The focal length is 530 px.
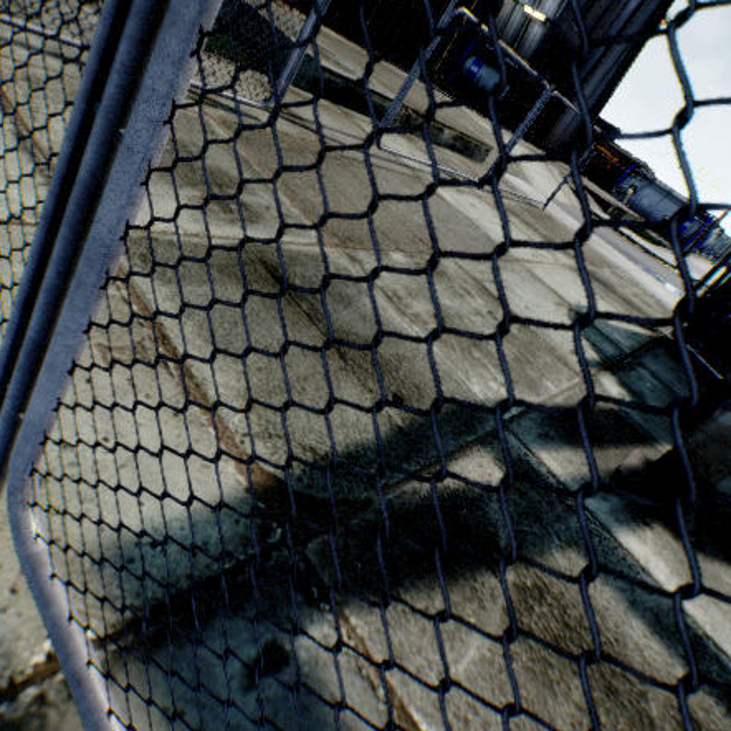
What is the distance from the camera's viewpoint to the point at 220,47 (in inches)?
304

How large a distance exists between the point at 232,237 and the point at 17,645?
8.36ft

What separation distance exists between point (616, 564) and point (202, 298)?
8.71 ft

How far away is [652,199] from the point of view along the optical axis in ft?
125

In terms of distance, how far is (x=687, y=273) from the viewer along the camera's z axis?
0.44 meters

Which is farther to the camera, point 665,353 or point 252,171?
point 665,353

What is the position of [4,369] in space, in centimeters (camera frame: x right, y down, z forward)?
(-88, 0, 130)

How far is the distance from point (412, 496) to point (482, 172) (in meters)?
11.4

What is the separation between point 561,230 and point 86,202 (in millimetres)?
12439

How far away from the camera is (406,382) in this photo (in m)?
3.23

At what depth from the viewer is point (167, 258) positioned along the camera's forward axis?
2837 millimetres

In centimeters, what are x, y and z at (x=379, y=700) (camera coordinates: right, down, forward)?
(4, 102, 175)

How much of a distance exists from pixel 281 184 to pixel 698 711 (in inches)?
173

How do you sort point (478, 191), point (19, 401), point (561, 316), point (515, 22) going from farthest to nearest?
1. point (515, 22)
2. point (478, 191)
3. point (561, 316)
4. point (19, 401)

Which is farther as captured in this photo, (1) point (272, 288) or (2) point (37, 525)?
(1) point (272, 288)

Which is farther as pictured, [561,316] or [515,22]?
[515,22]

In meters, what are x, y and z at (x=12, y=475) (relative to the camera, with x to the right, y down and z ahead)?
(-0.86, 0.26, 1.32)

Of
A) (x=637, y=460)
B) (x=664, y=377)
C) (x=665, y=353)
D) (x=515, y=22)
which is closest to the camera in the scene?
(x=637, y=460)

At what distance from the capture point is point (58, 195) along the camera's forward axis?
3.42 ft

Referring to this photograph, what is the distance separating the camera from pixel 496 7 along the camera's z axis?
1.63 ft

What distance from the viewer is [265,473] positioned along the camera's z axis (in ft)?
7.03

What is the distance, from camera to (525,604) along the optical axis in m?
2.41

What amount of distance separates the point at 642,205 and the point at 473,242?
1532 inches
